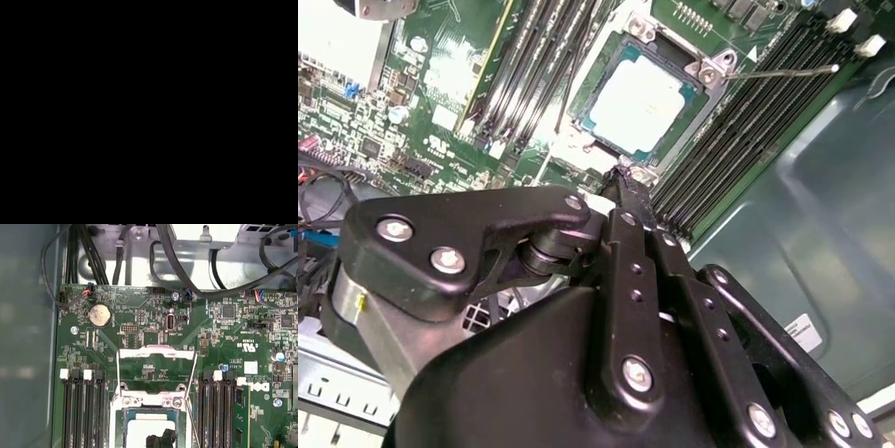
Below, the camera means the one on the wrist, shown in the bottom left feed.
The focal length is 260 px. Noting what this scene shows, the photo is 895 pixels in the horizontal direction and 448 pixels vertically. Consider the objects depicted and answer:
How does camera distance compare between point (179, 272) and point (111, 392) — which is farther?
point (111, 392)

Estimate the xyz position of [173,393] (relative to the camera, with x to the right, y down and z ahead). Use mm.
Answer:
(22, 53, 237)

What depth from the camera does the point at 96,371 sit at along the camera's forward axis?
22.2 centimetres

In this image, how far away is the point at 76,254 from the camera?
0.266m

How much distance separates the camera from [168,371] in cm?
24.4

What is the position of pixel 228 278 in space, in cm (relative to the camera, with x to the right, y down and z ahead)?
(8.2, -5.9, 26.8)

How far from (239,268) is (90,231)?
0.519 ft

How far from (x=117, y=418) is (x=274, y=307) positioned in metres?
0.185

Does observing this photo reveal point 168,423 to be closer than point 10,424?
No

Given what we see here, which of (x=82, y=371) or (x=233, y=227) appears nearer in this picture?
(x=233, y=227)

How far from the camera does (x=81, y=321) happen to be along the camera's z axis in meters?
0.244

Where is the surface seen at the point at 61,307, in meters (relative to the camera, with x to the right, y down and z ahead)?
(-0.083, -0.027, 0.244)

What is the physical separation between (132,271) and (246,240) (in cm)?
12.5

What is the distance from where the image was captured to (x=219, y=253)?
0.270m

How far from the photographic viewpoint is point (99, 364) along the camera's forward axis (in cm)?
24.1

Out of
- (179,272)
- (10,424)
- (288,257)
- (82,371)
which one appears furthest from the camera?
(288,257)

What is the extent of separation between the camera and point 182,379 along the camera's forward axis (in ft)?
0.800

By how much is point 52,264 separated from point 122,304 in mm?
73

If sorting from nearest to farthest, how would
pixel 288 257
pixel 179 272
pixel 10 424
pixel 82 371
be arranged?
pixel 10 424 < pixel 179 272 < pixel 82 371 < pixel 288 257

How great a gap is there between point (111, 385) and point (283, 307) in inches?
7.09

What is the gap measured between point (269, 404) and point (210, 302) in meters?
0.112

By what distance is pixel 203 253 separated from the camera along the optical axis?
26.9 centimetres

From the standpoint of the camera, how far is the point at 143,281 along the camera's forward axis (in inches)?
10.40
